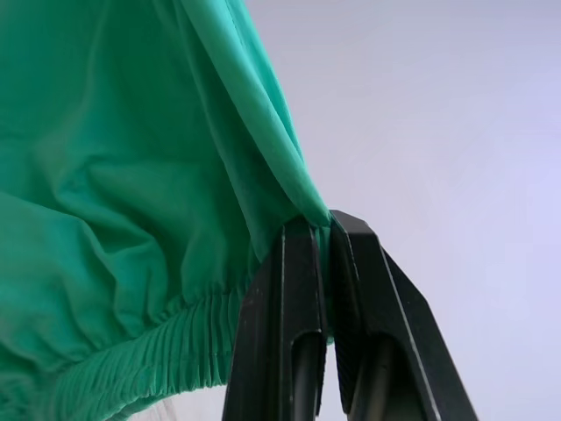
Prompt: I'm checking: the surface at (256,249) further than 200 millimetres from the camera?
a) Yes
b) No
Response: b)

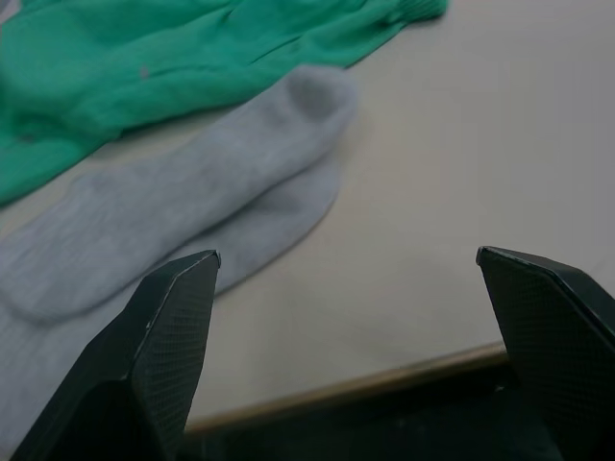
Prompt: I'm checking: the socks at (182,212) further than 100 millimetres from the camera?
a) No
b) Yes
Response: b)

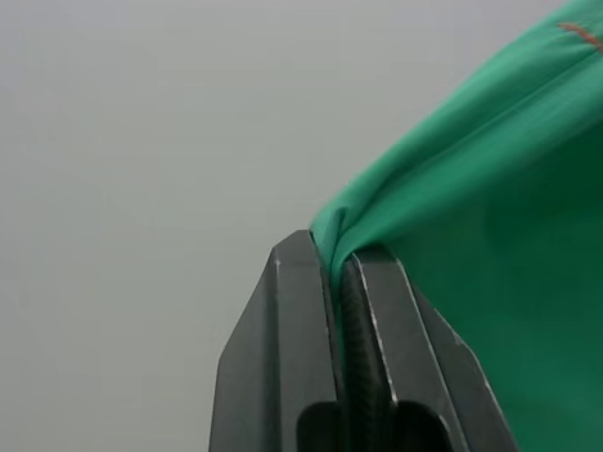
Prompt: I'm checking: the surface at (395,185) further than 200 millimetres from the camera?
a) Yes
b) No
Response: b)

